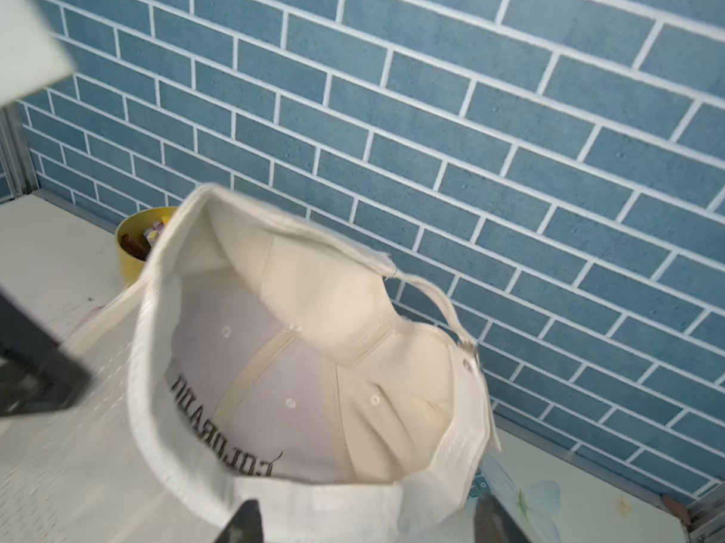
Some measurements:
With the gripper as reference, the cream COLORADO baseball cap located at (x=315, y=355) sits to the left.
Moving straight along its axis, the tool tip reaches the level of the cream COLORADO baseball cap located at (x=315, y=355) after 17 centimeters.
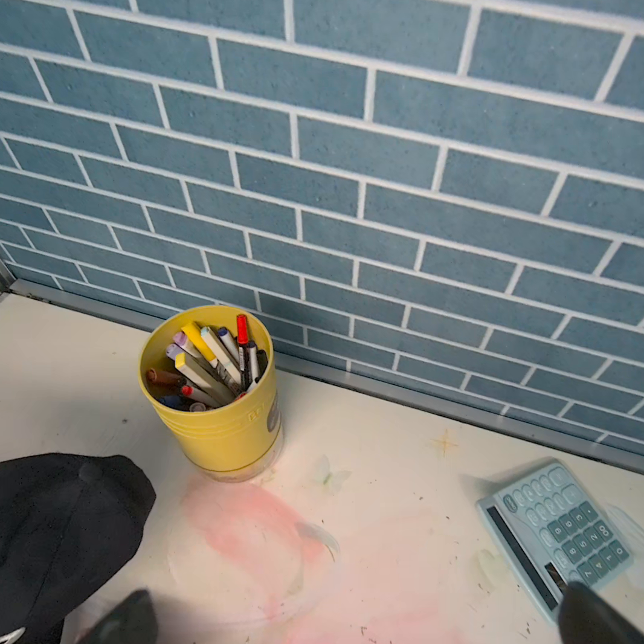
With the gripper as reference, the yellow cup located at (x=230, y=440) sits to the left.
Moving straight along its axis, the tool tip reaches the level of the calculator located at (x=553, y=531) after 26 centimeters.
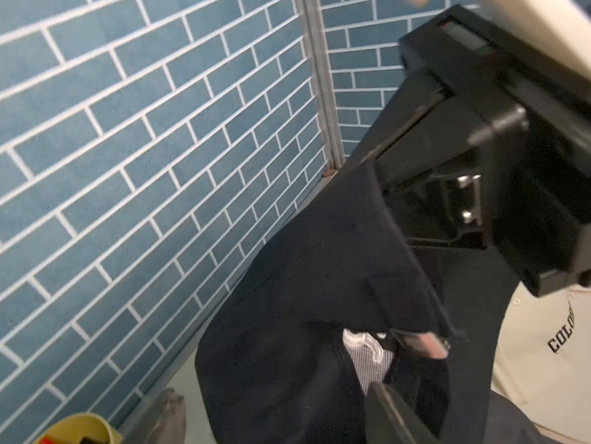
With the gripper as reference, the yellow cup located at (x=81, y=425) sits to the left.
Moving straight along its axis, the tool tip reaches the level of the yellow cup located at (x=81, y=425) after 16 centimeters.
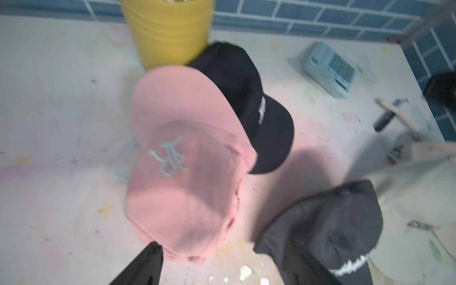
With the gripper as reference, the calculator located at (x=325, y=66) sits to the right.
Moving straight along its axis, the tool tip reaches the level of the black cap located at (x=224, y=61) after 21 centimeters.
